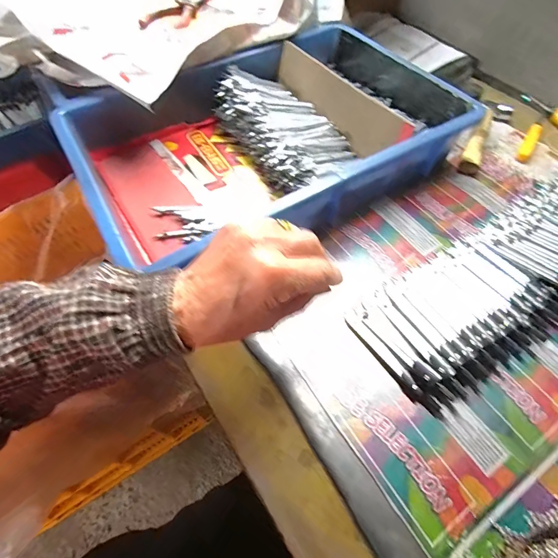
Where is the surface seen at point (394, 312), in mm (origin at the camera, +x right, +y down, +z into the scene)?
(112, 32, 332)

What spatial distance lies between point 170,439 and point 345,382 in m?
0.706

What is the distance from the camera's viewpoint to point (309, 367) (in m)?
0.313

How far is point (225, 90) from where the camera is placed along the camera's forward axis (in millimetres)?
466

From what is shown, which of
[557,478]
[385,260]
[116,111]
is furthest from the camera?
[116,111]

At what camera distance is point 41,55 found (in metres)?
0.405

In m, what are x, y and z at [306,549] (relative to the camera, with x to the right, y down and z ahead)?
(0.020, 0.191, 0.241)

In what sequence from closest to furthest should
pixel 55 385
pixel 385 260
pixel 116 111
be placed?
pixel 55 385 < pixel 385 260 < pixel 116 111

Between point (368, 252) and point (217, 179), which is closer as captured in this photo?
point (368, 252)

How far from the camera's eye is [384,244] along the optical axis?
15.24 inches

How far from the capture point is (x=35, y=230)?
0.618 metres

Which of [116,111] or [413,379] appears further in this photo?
[116,111]

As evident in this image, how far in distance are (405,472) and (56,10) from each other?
0.616 metres

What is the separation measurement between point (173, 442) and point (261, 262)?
830 millimetres

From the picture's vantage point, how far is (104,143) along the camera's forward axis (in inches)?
17.65

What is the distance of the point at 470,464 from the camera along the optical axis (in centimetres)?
26.8

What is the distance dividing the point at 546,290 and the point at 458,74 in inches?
15.94

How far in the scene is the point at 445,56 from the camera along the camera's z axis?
541 mm

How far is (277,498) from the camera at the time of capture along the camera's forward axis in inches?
10.24

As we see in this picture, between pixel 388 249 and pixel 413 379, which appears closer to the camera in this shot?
pixel 413 379

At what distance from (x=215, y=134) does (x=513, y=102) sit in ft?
1.453

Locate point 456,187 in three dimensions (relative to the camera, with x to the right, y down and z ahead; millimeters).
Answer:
(224, -116, 432)

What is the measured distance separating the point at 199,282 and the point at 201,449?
81.6 cm
